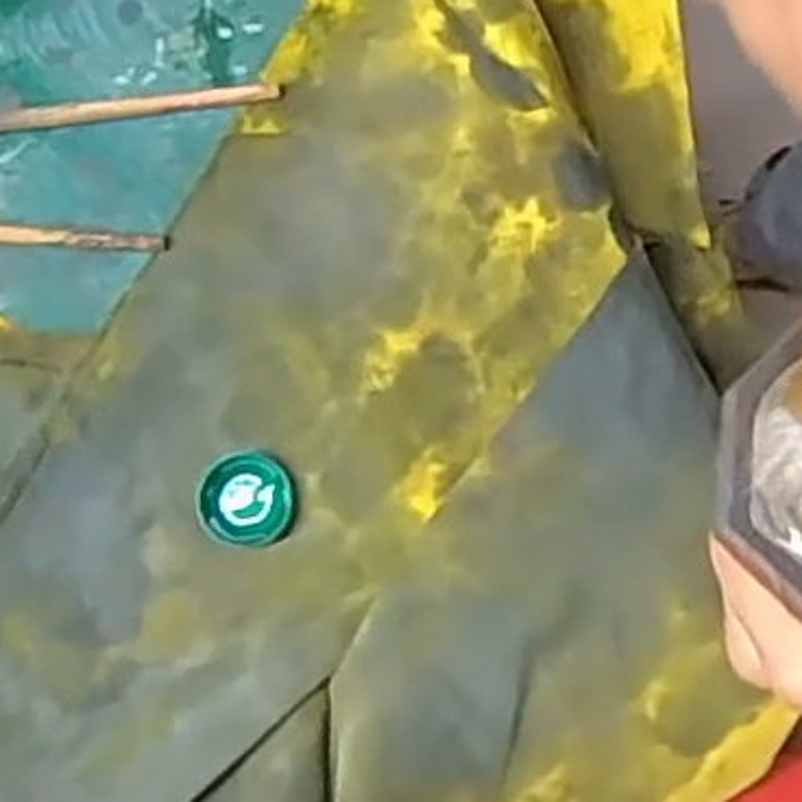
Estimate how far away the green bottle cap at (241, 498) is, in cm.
45.1
